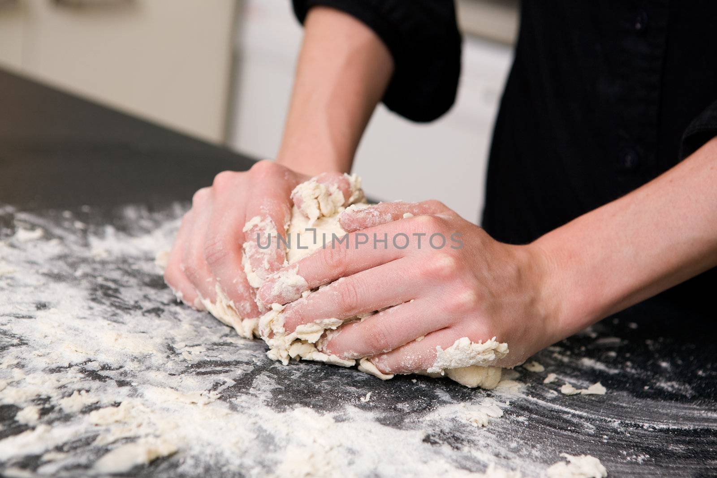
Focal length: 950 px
### Would you mind estimating how wide the dough located at [315, 334] is? (Unit: cm)
10.1cm.

### The dough crumb located at [584, 391], length end to end? (Unit: cm)
2.7cm.

### Give the 3D distance separating the dough crumb located at [584, 391] and the dough located at [315, 334]. (Unit: cm)
15.8cm.

### how long the dough located at [315, 334] is? (Unit: cm)
16.1cm.

### What's the z-distance of the dough located at [315, 334] from the camera? (Unit: cm)
53.0cm.

